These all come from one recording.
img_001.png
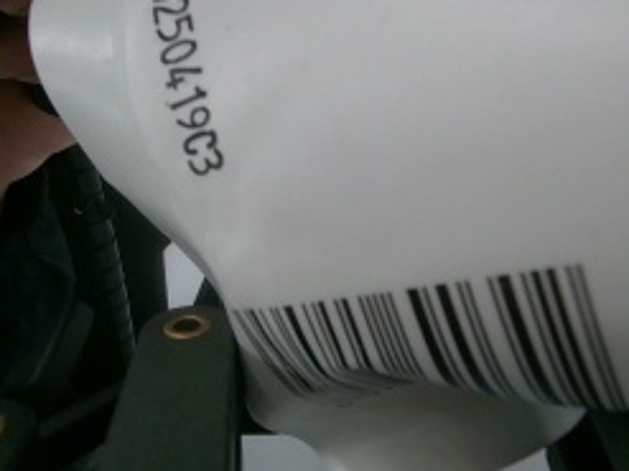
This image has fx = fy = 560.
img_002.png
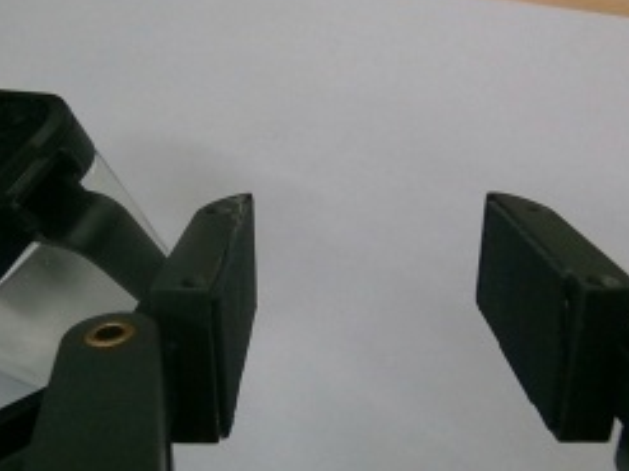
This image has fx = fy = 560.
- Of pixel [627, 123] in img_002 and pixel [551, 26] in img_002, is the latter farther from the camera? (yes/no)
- yes
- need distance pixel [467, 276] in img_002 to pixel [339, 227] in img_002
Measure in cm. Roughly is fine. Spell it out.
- six centimetres
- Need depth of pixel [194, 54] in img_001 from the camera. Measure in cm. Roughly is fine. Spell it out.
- six centimetres
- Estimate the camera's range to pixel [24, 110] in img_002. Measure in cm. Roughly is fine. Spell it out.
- eighteen centimetres
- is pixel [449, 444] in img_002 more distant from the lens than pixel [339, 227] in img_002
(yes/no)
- no
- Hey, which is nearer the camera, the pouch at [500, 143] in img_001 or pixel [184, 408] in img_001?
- the pouch at [500, 143] in img_001
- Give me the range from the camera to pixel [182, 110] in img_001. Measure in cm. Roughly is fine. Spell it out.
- six centimetres
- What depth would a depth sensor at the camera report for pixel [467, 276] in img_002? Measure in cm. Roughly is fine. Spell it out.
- twenty centimetres
